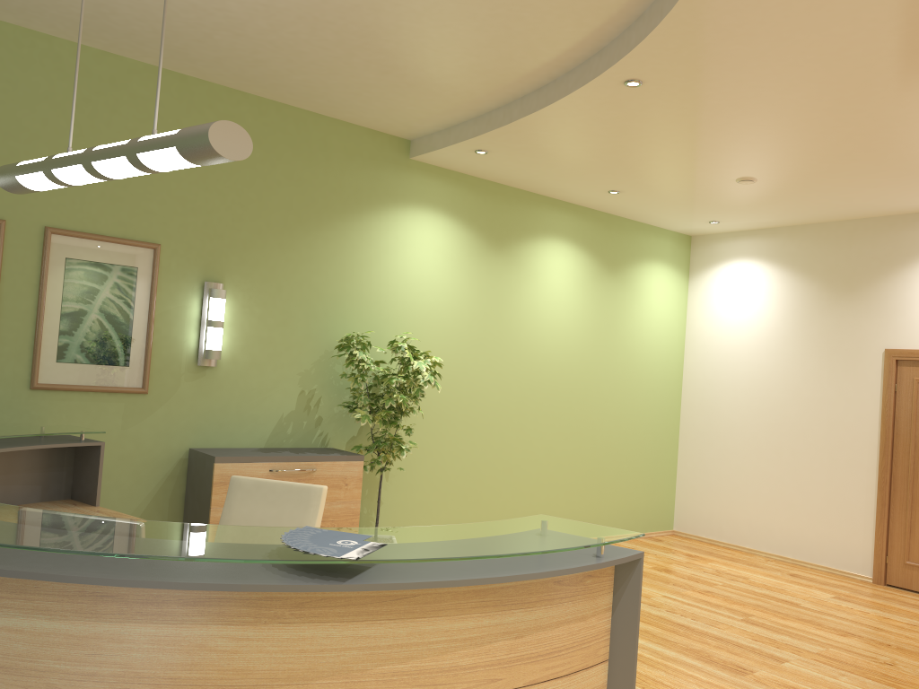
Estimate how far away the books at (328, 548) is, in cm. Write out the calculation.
Opposite edges: (288, 544), (359, 545)
Actual span ≈ 18.9 cm
Span in the image = √((359 − 288)² + (545 − 544)²) = 71 px
Focal length ≈ 800 px
Distance = focal length × actual span ÷ span in the image = 800 × 18.9 ÷ 71 = 213.0 cm
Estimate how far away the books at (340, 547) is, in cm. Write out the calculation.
Opposite edges: (298, 539), (378, 549)
Actual span ≈ 21.2 cm
Span in the image = √((378 − 298)² + (549 − 539)²) = 81 px
Distance = focal length × actual span ÷ span in the image = 800 × 21.2 ÷ 81 = 209.4 cm
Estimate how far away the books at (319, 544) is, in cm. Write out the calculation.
Opposite edges: (282, 536), (359, 548)
Actual span ≈ 21.0 cm
Span in the image = √((359 − 282)² + (548 − 536)²) = 78 px
Distance = focal length × actual span ÷ span in the image = 800 × 21.0 ÷ 78 = 215.4 cm
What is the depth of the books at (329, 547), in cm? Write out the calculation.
Opposite edges: (285, 543), (364, 545)
Actual span ≈ 21.0 cm
Span in the image = √((364 − 285)² + (545 − 543)²) = 79 px
Distance = focal length × actual span ÷ span in the image = 800 × 21.0 ÷ 79 = 212.7 cm
